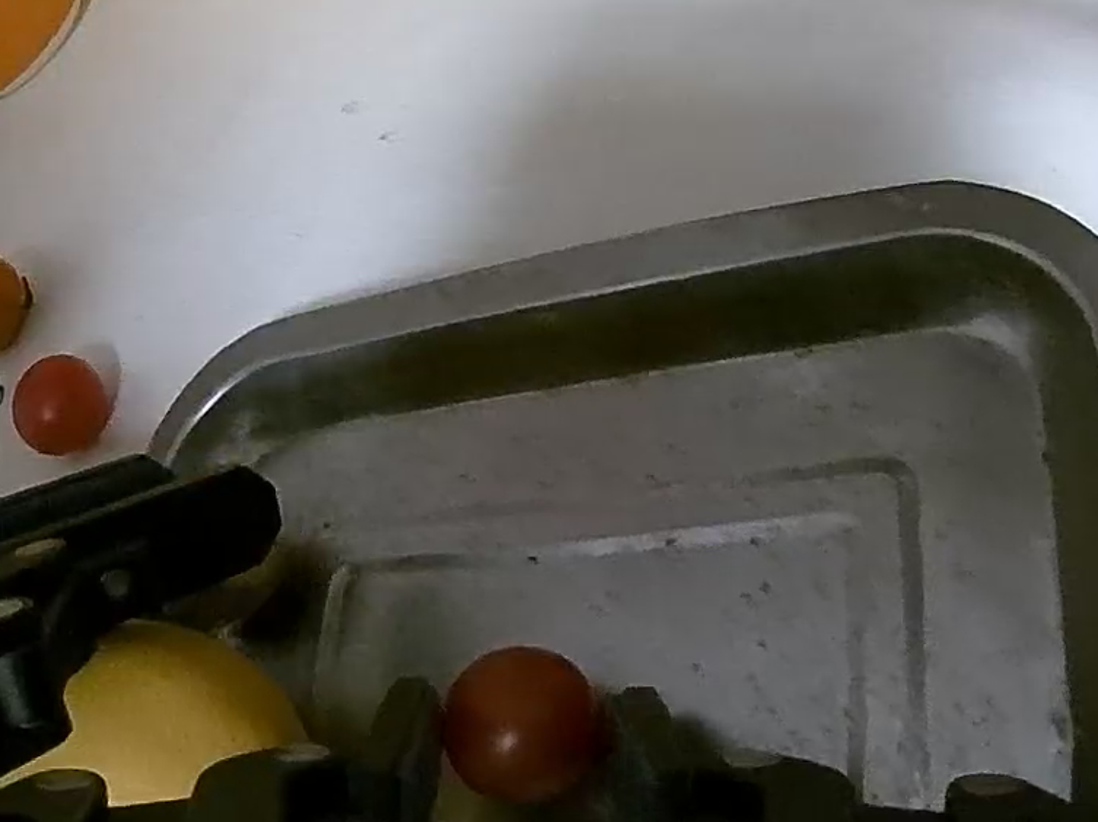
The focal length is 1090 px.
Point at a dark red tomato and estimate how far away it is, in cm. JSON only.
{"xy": [521, 714], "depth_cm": 13.7}
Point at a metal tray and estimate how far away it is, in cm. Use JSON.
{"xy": [845, 478], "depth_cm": 17.4}
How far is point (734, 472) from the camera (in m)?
0.184
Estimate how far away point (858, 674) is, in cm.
16.0
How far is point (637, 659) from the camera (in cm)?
17.9
